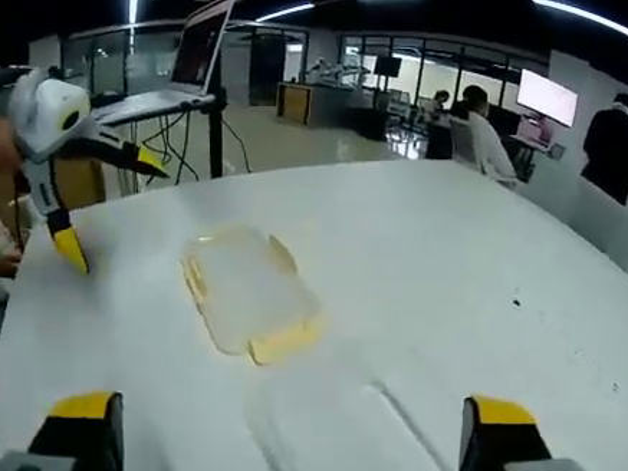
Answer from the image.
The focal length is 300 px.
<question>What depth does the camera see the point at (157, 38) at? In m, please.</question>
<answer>4.106</answer>
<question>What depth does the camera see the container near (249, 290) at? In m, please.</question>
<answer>0.301</answer>
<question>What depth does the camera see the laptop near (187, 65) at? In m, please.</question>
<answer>0.618</answer>
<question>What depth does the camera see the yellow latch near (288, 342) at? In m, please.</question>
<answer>0.251</answer>
